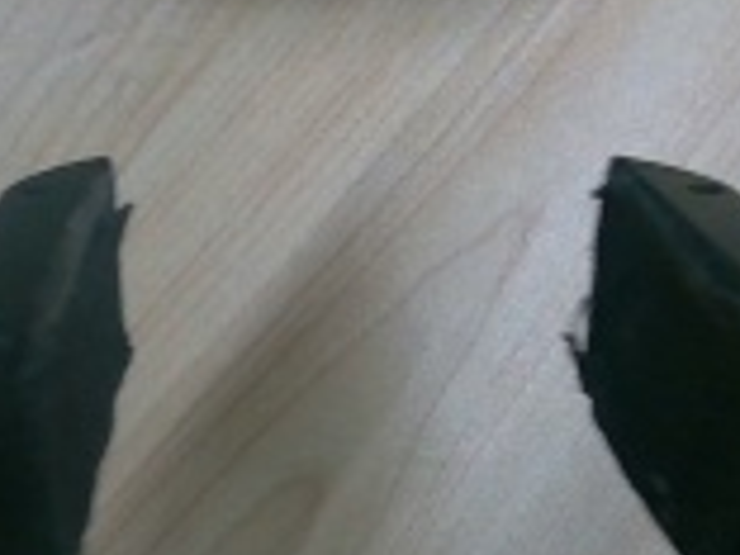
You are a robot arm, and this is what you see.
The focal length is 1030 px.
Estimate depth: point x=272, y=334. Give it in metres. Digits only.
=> 0.144
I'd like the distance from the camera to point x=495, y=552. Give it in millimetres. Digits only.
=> 147
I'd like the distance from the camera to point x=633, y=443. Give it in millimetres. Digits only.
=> 104
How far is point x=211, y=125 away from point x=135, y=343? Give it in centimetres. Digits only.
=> 3.3
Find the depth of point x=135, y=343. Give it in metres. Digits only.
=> 0.141
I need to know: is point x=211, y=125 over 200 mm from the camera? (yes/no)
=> no
